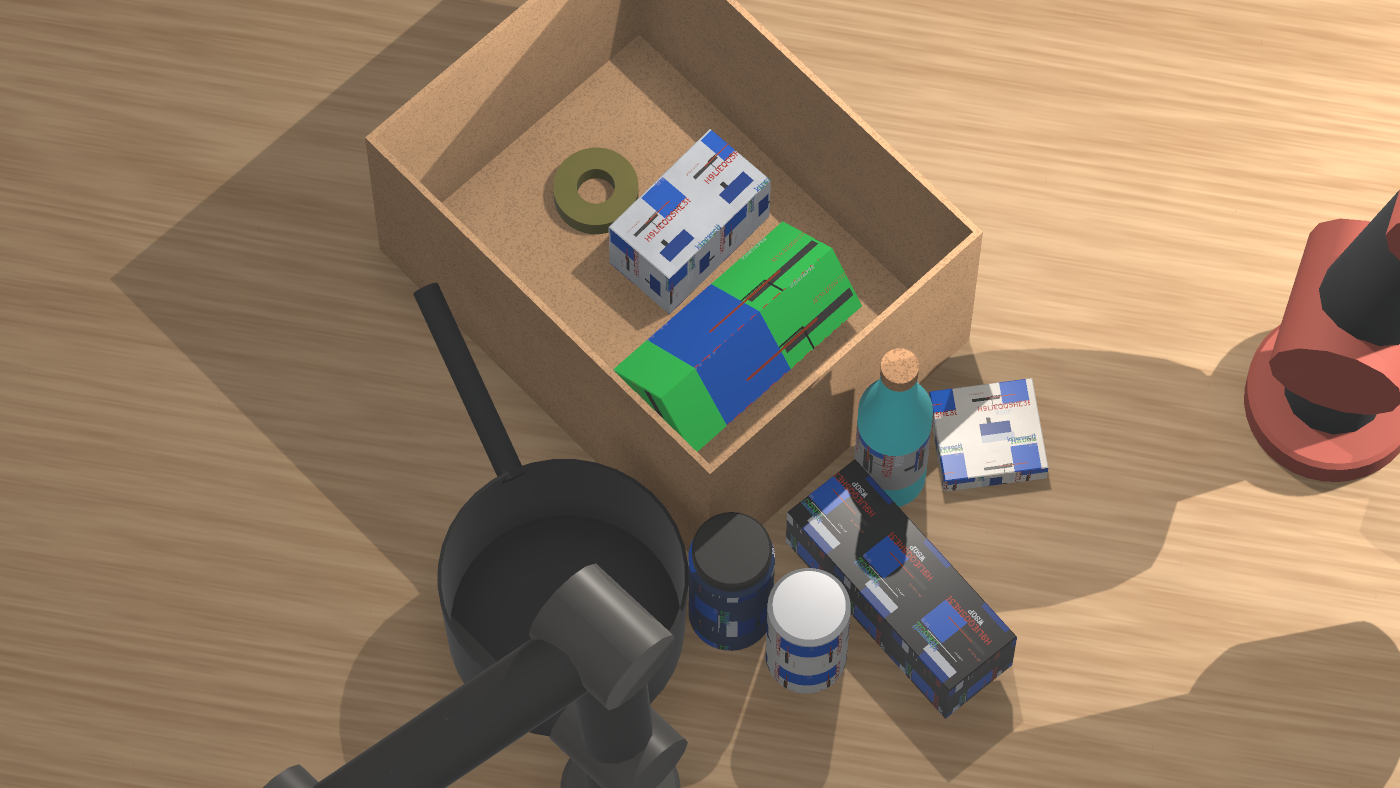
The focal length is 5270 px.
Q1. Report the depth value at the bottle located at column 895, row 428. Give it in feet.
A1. 13.8

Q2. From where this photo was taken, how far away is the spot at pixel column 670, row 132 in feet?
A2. 14.6

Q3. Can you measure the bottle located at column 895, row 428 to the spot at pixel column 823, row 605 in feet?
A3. 0.5

